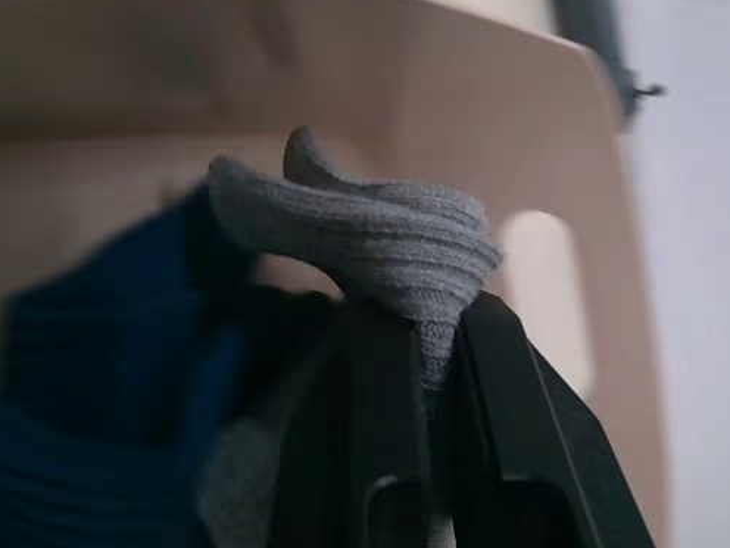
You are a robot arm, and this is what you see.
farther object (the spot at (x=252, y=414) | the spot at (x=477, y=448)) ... the spot at (x=252, y=414)
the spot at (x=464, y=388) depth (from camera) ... 0.07 m
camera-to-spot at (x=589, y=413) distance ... 0.07 m
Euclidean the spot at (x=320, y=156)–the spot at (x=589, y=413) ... 0.06 m
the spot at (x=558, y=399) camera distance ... 0.07 m
